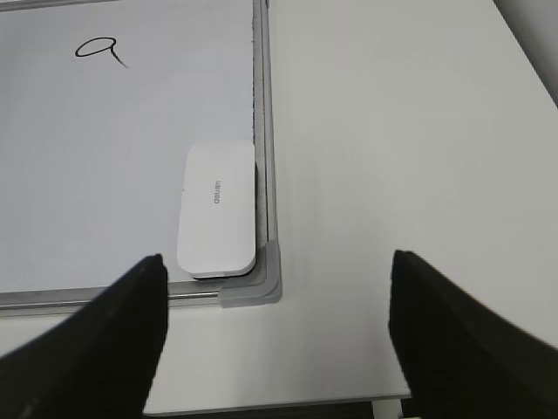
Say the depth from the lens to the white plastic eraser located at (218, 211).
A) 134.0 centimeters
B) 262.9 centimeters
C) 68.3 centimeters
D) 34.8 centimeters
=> D
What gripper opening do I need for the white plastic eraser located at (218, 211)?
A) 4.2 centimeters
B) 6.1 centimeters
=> B
